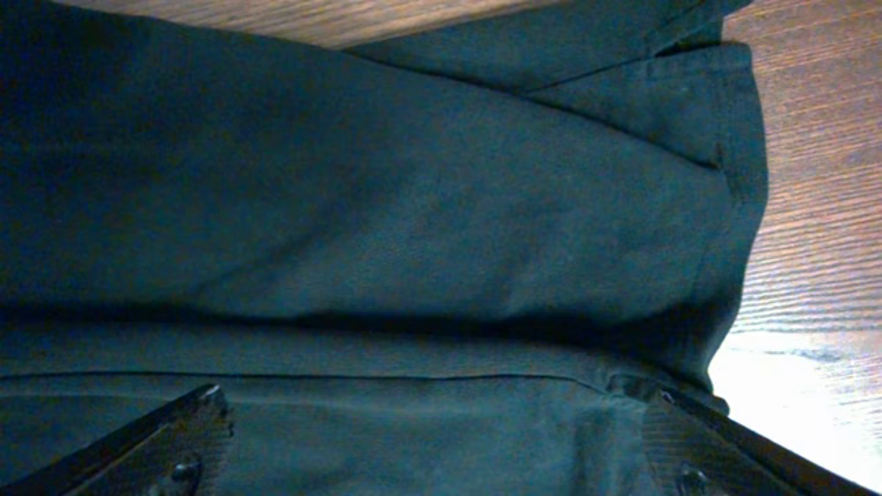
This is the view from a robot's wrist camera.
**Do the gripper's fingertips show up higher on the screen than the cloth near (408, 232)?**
No

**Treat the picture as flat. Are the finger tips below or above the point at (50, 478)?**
Above

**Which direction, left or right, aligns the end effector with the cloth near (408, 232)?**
Left

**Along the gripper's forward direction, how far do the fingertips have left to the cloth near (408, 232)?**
Roughly 119 millimeters

